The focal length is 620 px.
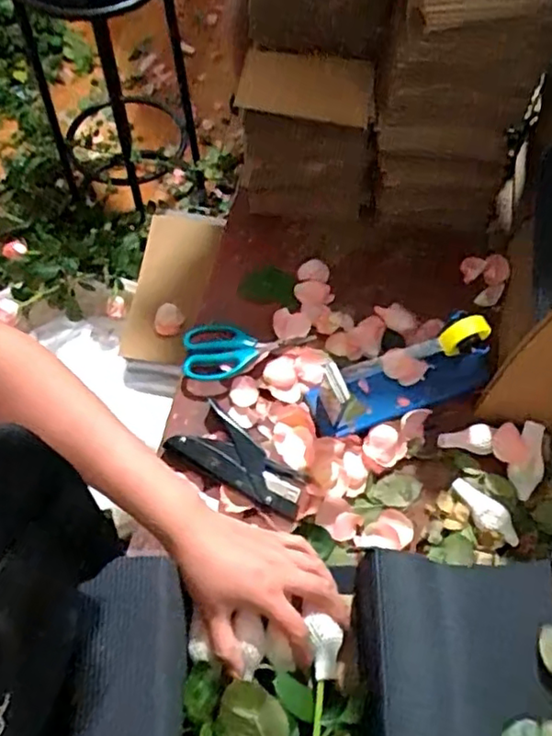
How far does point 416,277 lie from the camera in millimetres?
814

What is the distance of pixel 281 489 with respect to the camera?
654 mm

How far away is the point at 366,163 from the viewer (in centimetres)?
73.3

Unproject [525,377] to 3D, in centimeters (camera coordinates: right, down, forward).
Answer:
(25.6, 0.9, 63.7)

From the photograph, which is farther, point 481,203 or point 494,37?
point 481,203

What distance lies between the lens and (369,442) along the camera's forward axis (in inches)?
26.78

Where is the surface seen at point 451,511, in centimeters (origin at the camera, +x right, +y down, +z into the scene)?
(18.7, 15.2, 67.0)

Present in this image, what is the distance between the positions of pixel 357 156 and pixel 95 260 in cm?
73.7

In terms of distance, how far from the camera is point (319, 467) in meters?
0.666

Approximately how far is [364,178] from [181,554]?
484 millimetres

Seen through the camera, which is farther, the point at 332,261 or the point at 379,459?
the point at 332,261

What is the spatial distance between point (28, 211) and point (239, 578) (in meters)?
1.507

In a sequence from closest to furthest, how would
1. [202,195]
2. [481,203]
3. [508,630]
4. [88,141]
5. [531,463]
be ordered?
[508,630] → [531,463] → [481,203] → [88,141] → [202,195]

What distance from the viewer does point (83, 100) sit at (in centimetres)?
194.8

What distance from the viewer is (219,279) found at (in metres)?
0.817

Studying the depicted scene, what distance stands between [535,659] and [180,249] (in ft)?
2.080

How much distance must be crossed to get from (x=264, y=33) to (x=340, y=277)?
0.306 metres

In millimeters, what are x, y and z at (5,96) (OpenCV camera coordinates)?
(-851, -851, 1915)

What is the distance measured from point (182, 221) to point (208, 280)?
10.4 cm

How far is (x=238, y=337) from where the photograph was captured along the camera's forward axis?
0.738 metres

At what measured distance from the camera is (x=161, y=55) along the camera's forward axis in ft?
6.238

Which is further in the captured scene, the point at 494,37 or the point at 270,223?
the point at 270,223

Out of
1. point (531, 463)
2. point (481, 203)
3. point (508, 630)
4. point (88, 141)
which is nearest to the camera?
point (508, 630)
